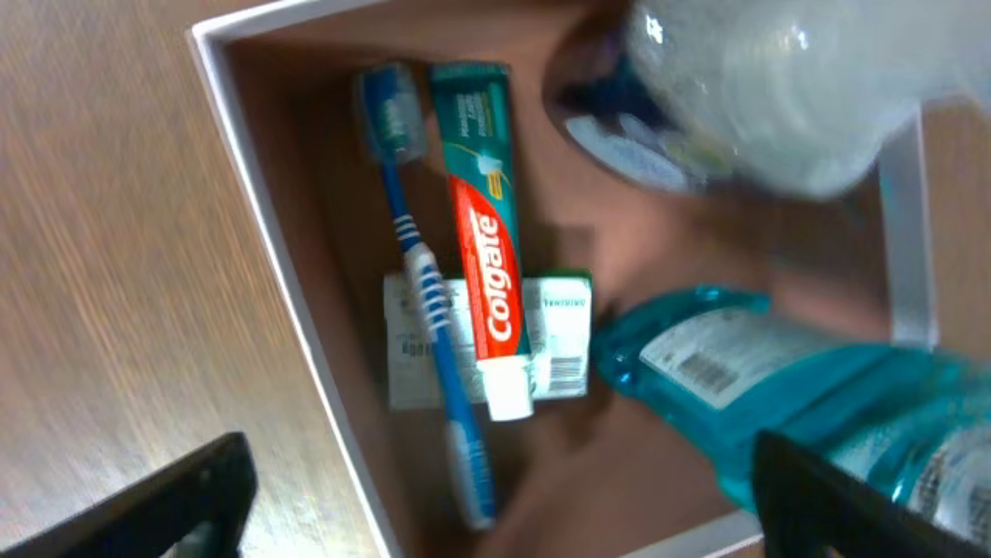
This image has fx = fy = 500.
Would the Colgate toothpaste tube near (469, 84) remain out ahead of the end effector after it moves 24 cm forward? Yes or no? no
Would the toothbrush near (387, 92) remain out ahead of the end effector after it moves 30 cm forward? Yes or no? no
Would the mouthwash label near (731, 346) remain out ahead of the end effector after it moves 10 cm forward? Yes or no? no
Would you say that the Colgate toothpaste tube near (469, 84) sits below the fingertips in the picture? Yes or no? no
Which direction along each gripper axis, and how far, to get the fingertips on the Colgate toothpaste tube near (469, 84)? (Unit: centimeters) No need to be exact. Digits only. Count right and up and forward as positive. -1, 6, 14
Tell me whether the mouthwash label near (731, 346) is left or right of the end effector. right
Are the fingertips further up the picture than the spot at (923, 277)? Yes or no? no
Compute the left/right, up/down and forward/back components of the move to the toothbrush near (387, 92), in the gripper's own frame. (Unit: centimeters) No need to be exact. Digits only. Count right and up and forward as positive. -4, 6, 14
